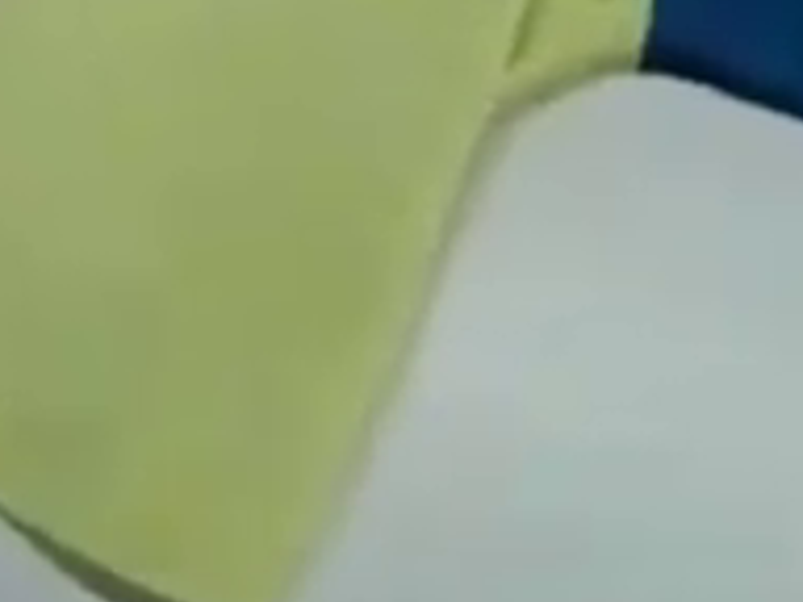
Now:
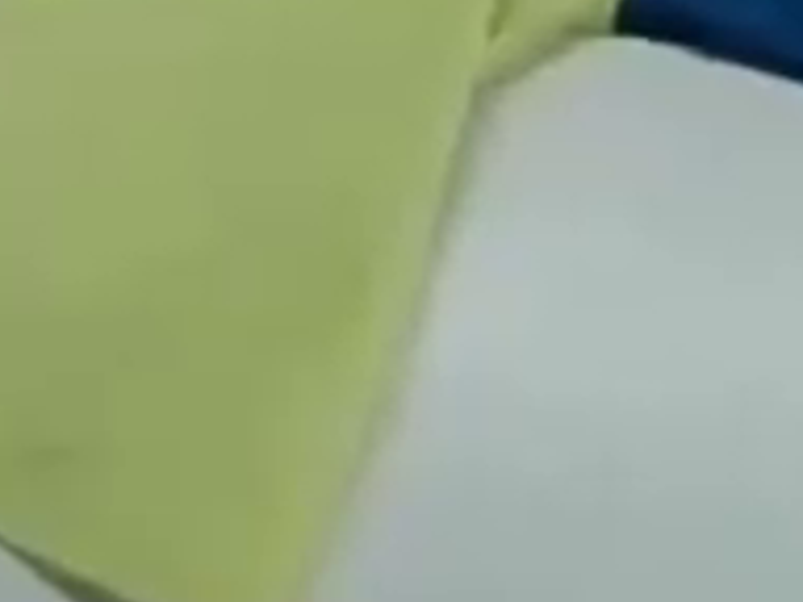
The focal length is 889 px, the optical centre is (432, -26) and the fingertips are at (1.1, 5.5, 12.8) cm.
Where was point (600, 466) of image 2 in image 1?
[598, 475]
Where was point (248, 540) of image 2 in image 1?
[247, 528]
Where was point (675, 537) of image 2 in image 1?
[669, 545]
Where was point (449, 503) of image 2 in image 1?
[446, 505]
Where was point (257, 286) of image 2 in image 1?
[269, 287]
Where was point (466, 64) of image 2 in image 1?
[484, 88]
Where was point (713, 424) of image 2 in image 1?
[713, 442]
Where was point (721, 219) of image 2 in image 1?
[733, 251]
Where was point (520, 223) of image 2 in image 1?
[536, 244]
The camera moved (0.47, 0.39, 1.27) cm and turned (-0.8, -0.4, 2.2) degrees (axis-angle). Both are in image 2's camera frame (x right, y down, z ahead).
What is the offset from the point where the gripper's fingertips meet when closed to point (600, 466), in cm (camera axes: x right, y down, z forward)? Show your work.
Same point in image 1: (598, 475)
Lens distortion: too large to triangulate
Estimated depth ≈ 18.8 cm
Right of the camera ≈ 4.0 cm
Down from the camera ≈ 11.9 cm
From the fingertips = (right, down, depth) − fingertips = (4.0, 11.9, 18.8) − (1.1, 5.5, 12.8) = (2.9, 6.4, 6.0) cm
Between the fingers? no
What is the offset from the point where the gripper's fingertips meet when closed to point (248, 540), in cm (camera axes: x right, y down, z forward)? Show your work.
Same point in image 1: (247, 528)
Lens distortion: too large to triangulate
Estimated depth ≈ 18.8 cm
Right of the camera ≈ -4.6 cm
Down from the camera ≈ 14.3 cm
From the fingertips = (right, down, depth) − fingertips = (-4.6, 14.3, 18.8) − (1.1, 5.5, 12.8) = (-5.7, 8.8, 6.0) cm
Between the fingers? no
